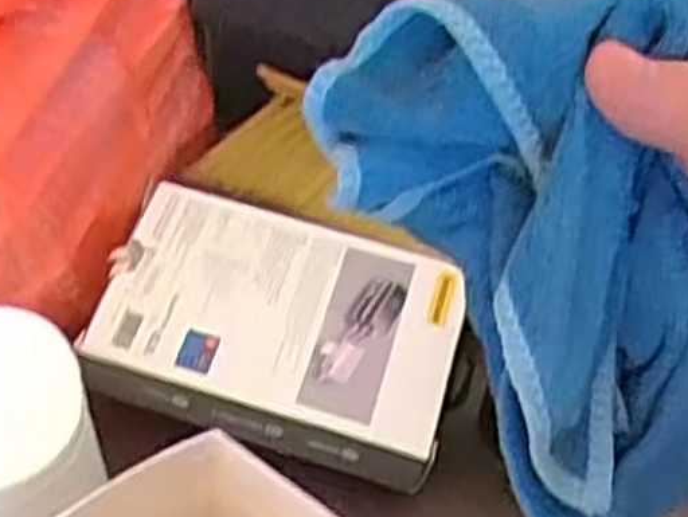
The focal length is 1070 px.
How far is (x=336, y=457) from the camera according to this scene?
0.50 metres

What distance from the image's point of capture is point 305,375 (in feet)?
1.63

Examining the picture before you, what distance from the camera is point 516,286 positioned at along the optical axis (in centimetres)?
24.0

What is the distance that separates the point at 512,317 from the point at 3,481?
9.31 inches

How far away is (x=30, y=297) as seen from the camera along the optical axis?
48.7 cm

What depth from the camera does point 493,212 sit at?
10.51 inches

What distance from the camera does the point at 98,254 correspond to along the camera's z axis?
515 mm

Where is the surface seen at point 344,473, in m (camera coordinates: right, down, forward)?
(0.000, 0.103, 0.511)

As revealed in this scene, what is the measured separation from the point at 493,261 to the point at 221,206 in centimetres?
29.8

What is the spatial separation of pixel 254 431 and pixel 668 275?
28.7 centimetres

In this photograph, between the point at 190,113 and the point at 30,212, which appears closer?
the point at 30,212

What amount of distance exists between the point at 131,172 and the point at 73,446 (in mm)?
169

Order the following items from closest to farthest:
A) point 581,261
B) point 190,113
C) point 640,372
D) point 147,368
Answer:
1. point 581,261
2. point 640,372
3. point 147,368
4. point 190,113

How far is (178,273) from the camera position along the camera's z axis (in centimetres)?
51.7

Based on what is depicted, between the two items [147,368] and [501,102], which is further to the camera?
[147,368]

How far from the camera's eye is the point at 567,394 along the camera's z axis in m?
0.24

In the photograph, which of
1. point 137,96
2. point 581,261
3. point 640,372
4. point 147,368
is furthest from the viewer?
point 137,96

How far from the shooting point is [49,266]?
496 millimetres

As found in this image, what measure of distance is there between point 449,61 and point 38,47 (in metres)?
0.33

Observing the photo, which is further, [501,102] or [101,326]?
[101,326]

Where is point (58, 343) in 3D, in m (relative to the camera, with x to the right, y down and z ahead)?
(-0.115, 0.034, 0.423)

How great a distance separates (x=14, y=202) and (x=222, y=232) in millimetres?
105

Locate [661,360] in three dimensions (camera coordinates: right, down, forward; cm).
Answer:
(7.3, 2.4, 25.8)
